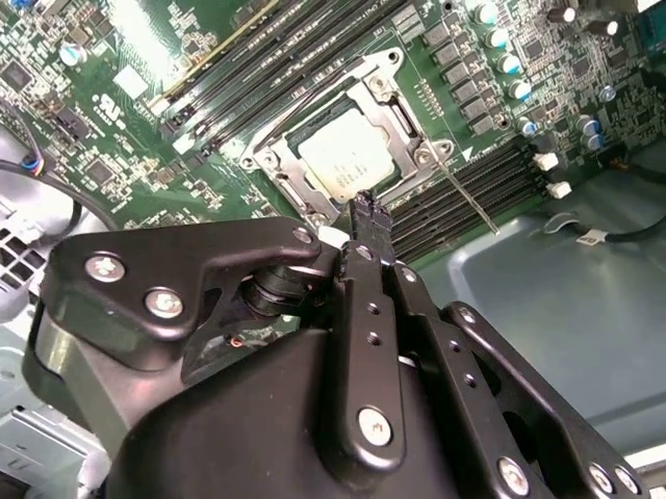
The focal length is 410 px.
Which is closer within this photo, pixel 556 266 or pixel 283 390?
pixel 283 390

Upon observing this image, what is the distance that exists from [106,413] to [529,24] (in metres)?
0.23

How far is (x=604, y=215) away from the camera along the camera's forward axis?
211mm

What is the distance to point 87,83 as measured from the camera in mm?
208

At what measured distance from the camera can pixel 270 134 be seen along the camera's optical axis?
21.9 cm

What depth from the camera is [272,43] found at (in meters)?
0.20

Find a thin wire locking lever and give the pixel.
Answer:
[469,200]

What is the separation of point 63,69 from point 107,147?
0.137 ft

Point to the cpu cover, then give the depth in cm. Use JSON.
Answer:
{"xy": [390, 104], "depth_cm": 21.0}

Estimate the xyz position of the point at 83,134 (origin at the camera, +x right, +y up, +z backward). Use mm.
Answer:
(-135, 61, -222)

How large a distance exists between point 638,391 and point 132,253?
0.17 m

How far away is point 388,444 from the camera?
0.202 feet

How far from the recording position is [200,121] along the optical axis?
8.39 inches

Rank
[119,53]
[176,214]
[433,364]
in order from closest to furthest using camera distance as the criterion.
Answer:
[433,364], [119,53], [176,214]

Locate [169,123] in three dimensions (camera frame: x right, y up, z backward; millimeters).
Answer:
(-80, 61, -201)

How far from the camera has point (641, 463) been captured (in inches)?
4.99

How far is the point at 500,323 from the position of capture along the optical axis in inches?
8.11

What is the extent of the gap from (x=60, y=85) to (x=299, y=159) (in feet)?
0.42

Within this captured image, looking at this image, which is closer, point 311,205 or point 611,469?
point 611,469
